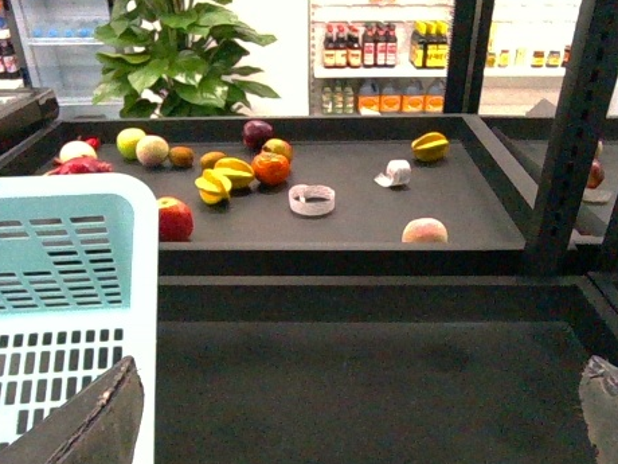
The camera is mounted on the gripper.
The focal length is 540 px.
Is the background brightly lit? Yes, the shelves at the back are brightly lit, with some areas washed out.
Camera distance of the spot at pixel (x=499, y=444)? Roughly 610 millimeters.
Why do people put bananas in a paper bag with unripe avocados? Bananas give off ethylene gas, which helps the avocados ripen faster.
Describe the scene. A dark display stand holds assorted fruit, including yellow star fruit and a red apple, along with a white ring-shaped roll. A pale plastic basket is at the left, and parts of the gripper show at the lower corners. Behind the stand are a leafy plant and shelves of bottles and jars.
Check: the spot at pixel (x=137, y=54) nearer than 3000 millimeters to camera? Yes.
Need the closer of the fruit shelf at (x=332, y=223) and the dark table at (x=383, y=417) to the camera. The dark table.
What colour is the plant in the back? The plant is green.
